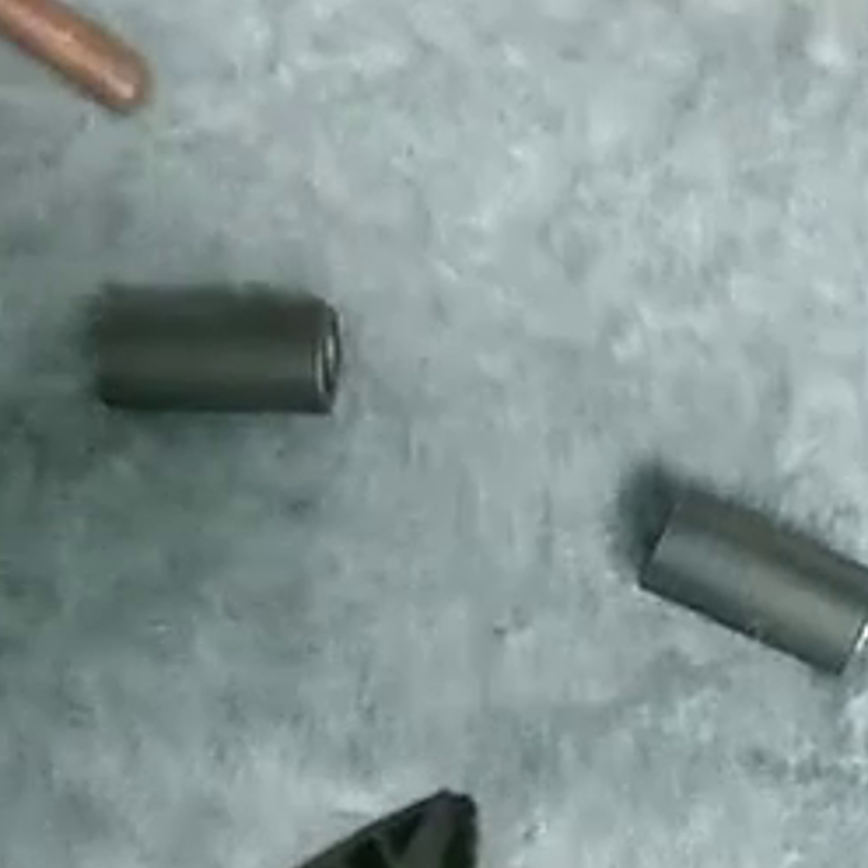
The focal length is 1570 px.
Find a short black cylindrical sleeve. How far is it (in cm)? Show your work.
Location: (215, 358)
Opposite edges: (88, 346), (340, 351)
Size in pixels = √((340 − 88)² + (351 − 346)²) = 252 px
Physical size ≈ 3.7 cm
Distance from the camera = focal length × physical size / size in pixels = 1570 × 3.7 / 252 = 23.1 cm
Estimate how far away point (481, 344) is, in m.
0.251
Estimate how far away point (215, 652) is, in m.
0.239
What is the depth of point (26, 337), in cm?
24.8
